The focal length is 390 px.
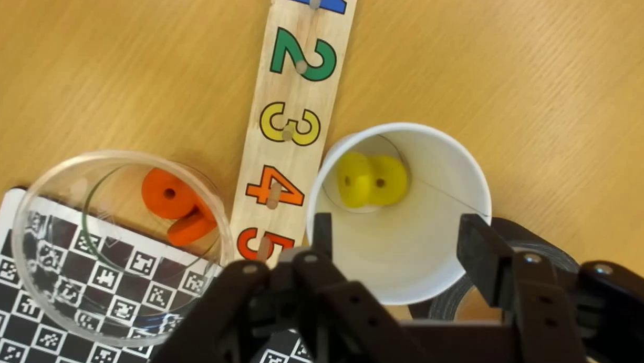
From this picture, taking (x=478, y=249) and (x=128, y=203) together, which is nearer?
(x=478, y=249)

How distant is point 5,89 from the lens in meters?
0.255

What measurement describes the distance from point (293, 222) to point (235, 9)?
148mm

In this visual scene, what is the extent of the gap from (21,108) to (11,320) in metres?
0.151

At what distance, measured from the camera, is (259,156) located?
0.870 ft

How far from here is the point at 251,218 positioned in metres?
0.275

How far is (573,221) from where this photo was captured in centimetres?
30.7

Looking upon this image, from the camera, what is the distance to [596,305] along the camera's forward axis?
4.38 inches

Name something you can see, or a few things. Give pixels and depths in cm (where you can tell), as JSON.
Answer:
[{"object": "wooden number strip", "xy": [299, 91], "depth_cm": 25.7}, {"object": "clear cup", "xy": [110, 158]}]

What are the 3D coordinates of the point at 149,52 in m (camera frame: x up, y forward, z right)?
(0.085, 0.256, -0.113)

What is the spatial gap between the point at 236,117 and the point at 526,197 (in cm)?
22.8

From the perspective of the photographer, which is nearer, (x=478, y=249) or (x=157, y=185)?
(x=478, y=249)

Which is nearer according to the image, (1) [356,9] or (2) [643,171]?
(1) [356,9]

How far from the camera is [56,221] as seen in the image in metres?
0.270

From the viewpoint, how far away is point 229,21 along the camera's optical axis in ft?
0.836

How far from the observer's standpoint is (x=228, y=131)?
271 millimetres

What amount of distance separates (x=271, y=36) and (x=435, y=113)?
0.414ft

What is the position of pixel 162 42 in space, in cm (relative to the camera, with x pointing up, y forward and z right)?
(9.1, 25.5, -10.5)
